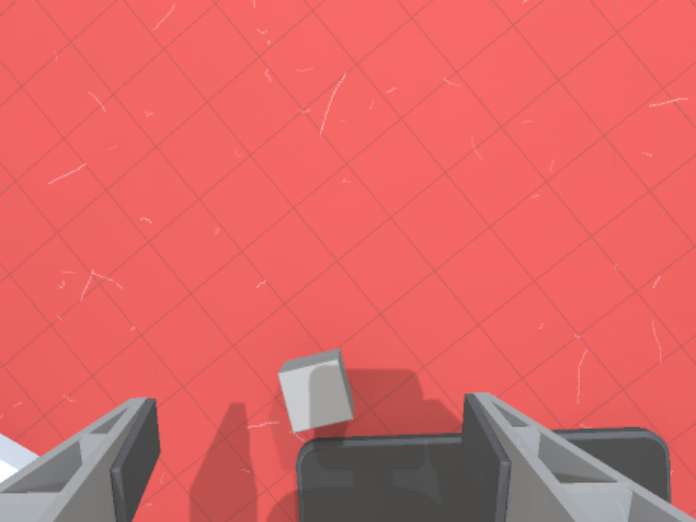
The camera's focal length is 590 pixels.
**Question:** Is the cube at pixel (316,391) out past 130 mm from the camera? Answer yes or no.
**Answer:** yes

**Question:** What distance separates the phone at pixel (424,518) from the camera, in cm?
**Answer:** ~23.3 cm

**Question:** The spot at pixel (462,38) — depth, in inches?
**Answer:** ~9.2 in

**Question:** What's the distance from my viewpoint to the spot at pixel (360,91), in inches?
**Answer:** ~9.2 in

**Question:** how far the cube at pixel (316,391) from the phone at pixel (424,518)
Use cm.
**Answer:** ~7.0 cm

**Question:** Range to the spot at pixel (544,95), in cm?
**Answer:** ~23.3 cm

